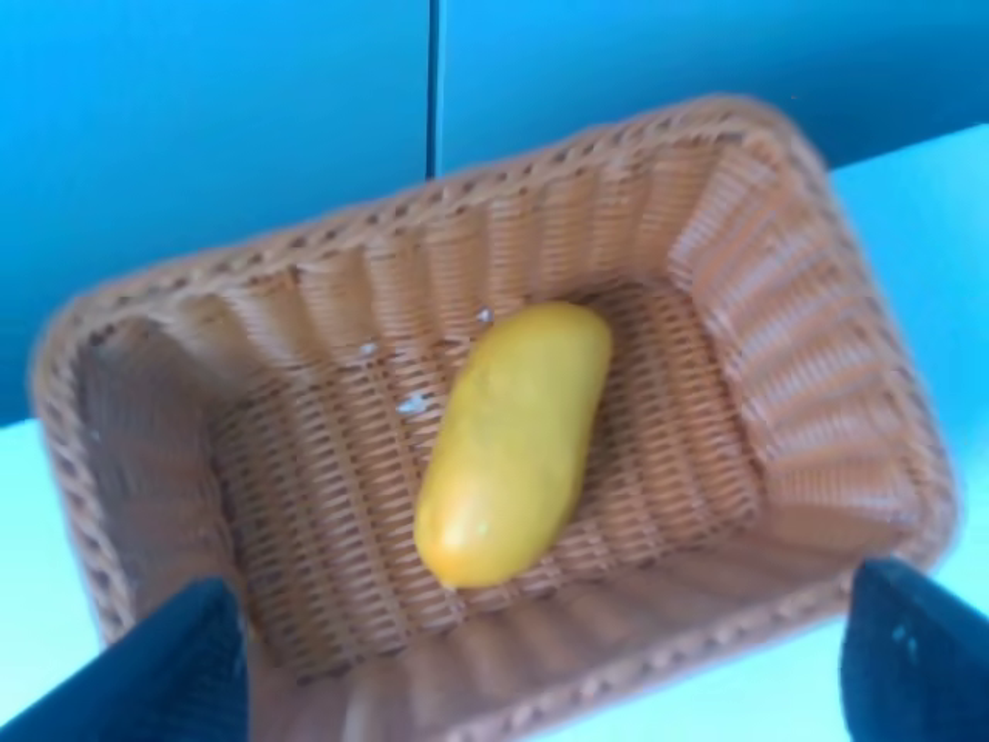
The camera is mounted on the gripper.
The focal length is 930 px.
how far is the hand from the basket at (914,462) at the finger tips
(Unit: m) Leave out the unit.
0.253
